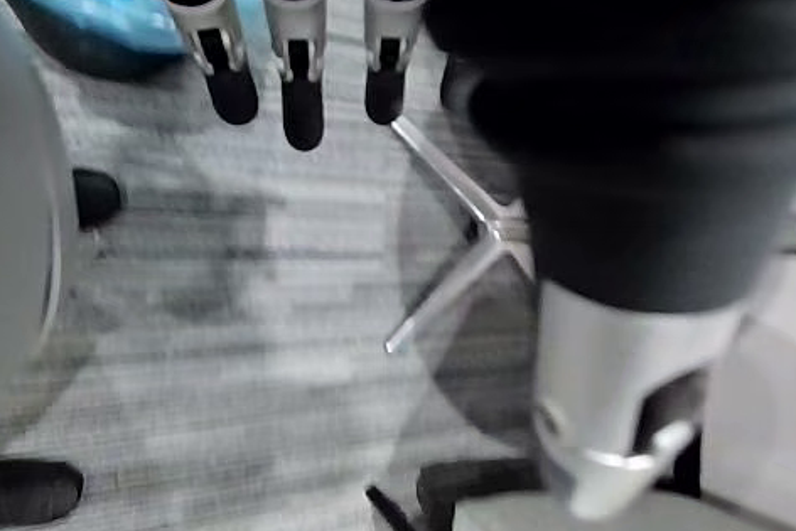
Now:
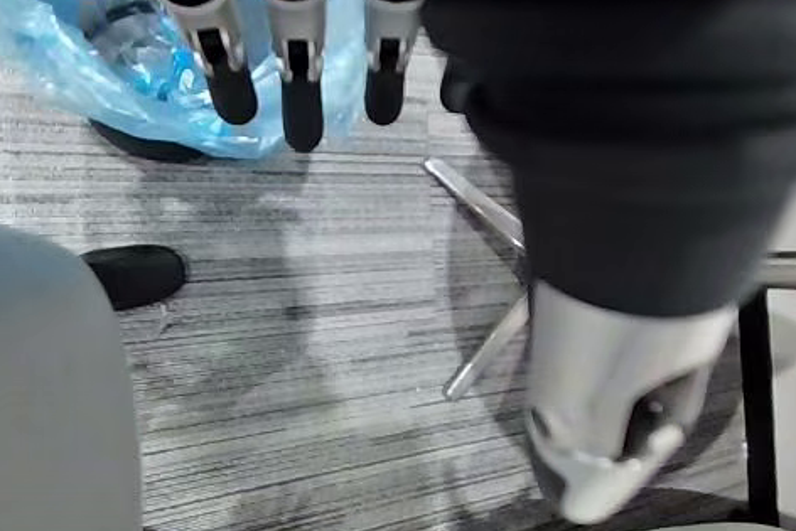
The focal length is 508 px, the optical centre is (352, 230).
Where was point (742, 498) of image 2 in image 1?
[669, 472]
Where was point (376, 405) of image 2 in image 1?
[315, 353]
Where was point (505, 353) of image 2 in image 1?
[449, 312]
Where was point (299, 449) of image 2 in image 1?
[232, 391]
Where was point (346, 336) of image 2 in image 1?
[289, 282]
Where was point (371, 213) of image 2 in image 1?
[324, 159]
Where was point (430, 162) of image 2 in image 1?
hidden
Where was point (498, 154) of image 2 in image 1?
on the gripper
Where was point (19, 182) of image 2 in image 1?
out of view
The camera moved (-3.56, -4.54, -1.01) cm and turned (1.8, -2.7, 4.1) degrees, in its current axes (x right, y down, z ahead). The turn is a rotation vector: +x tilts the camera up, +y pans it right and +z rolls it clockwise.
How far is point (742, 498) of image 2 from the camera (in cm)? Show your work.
Same point in image 1: (669, 472)
Lens distortion: small
Without the rotation = (669, 472) rotated by (-1.8, 2.7, -4.1) degrees = (727, 475)
Shift in y = 475 - 498 = -23 px
Pixels from centre = 475 - 230 = 245 px
Depth = (focal length · move down - pixels from centre · move ahead) / shift = (508 · (-4.54) - 245 · (-1.01)) / (-23) = (-2306.32 - (-247.45)) / (-23) = -2058.87 / (-23) = 89.5 cm
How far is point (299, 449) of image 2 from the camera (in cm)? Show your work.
Same point in image 1: (232, 391)
Lens distortion: small
Without the rotation = (232, 391) rotated by (-1.8, 2.7, -4.1) degrees = (268, 414)
Shift in y = 414 - 449 = -35 px
Pixels from centre = 414 - 230 = 184 px
Depth = (focal length · move down - pixels from centre · move ahead) / shift = (508 · (-4.54) - 184 · (-1.01)) / (-35) = (-2306.32 - (-185.84)) / (-35) = -2120.48 / (-35) = 60.6 cm
